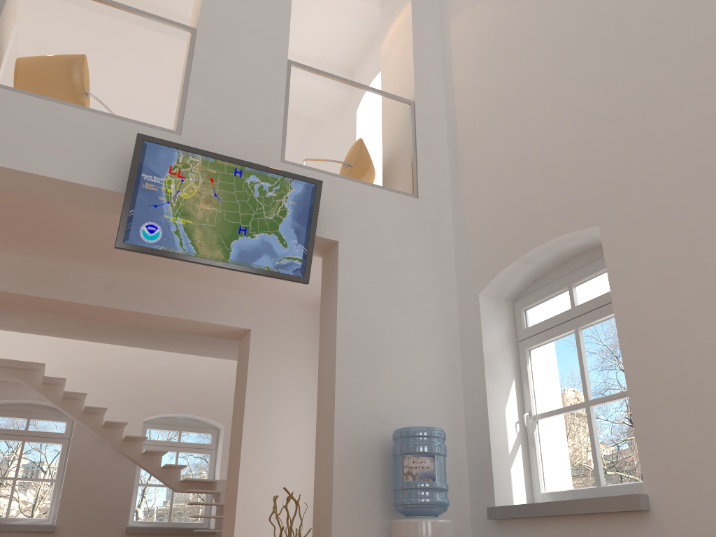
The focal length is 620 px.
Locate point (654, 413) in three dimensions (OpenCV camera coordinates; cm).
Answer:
(160, 78, 334)

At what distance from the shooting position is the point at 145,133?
182 inches

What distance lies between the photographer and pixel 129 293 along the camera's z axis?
6586mm

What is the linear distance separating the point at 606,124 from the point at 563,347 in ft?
11.7

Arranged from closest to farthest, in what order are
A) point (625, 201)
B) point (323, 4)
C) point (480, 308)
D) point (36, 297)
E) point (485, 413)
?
1. point (625, 201)
2. point (485, 413)
3. point (480, 308)
4. point (36, 297)
5. point (323, 4)

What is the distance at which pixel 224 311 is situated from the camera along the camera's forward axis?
697 centimetres

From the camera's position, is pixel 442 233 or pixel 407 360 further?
pixel 442 233

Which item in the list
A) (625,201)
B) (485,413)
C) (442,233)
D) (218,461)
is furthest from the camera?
(218,461)

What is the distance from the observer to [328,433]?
4.47 meters

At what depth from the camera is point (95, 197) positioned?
14.5ft

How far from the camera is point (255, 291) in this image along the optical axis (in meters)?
7.08

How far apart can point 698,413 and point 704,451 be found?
183 millimetres

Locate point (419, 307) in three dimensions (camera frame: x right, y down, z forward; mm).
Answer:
(505, 320, 5117)

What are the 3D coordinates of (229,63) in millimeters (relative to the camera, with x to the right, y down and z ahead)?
(-1078, -1725, 5211)

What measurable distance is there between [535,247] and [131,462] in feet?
25.2

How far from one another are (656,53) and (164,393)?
8.79 metres

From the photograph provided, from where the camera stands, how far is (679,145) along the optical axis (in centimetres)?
352

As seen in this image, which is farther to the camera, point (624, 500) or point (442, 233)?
point (442, 233)

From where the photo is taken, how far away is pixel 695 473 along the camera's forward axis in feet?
10.1

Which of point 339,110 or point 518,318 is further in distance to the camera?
point 339,110

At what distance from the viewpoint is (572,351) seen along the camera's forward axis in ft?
22.7

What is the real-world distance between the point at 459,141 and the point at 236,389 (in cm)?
372

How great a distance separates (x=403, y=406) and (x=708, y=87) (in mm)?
2891
